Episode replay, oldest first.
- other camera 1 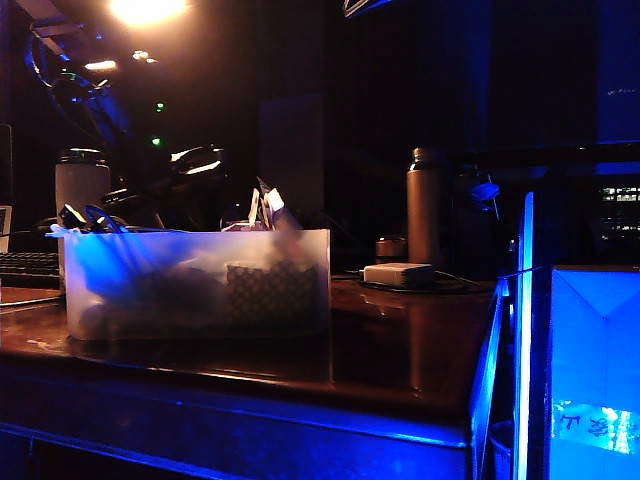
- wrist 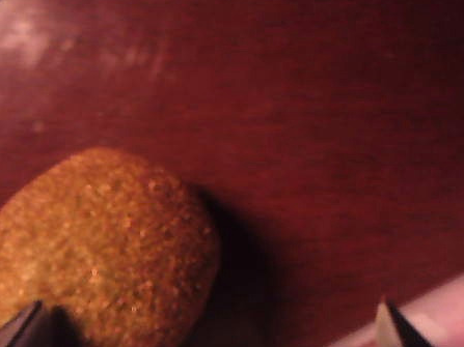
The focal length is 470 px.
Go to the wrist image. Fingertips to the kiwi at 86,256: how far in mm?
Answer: 33 millimeters
